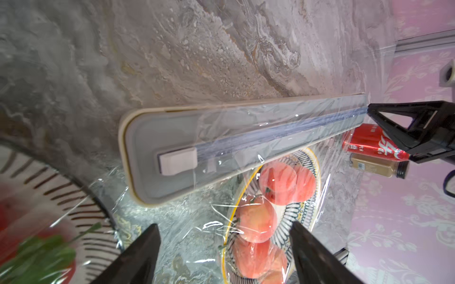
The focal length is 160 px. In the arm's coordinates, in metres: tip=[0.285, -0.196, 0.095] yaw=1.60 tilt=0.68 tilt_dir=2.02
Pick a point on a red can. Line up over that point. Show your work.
Red can: pixel (364, 144)
Where the gripper would land: (177, 178)
Error right in the picture ~ 0.381 m
Error up in the picture ~ -0.011 m, ignoring height (the point only appears above the landing spot because of the viewpoint)
Picture right, in the arm's axes = (cos(yaw), sin(yaw)) = (cos(1.60), sin(1.60)) = (-0.029, 1.000)
Picture up, in the arm's axes = (-sin(yaw), cos(yaw)) = (-1.000, -0.029)
Move = error right * picture right + error up * picture up = 0.381 * (-0.029, 1.000) + (-0.011) * (-1.000, -0.029) = (0.000, 0.381) m
New position = tip + move = (0.285, -0.196) + (0.000, 0.381) = (0.285, 0.185) m
Distance to move = sqrt(0.000**2 + 0.381**2) = 0.381 m
Already lined up (within 0.02 m)? 0.381 >= 0.02, so no
